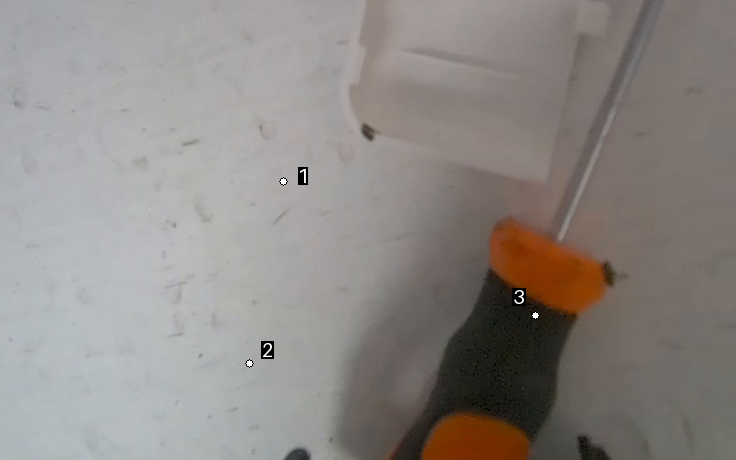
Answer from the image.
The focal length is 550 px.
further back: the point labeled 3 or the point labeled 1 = point labeled 1
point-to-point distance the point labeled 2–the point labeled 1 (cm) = 3.5
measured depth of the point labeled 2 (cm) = 11.6
